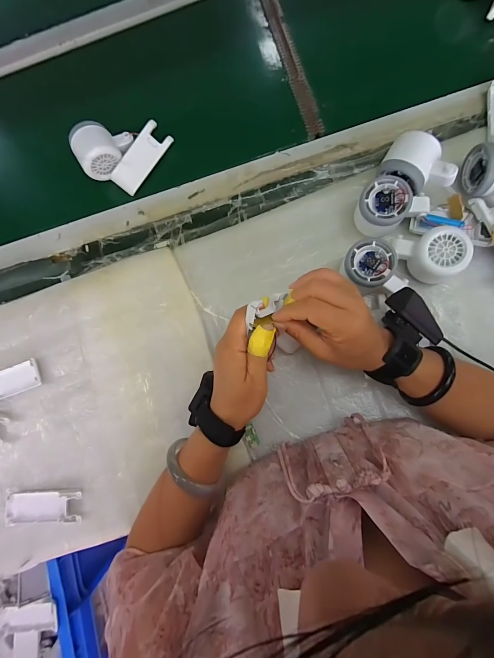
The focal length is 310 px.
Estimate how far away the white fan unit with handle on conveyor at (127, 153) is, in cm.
44.8
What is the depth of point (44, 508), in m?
0.40
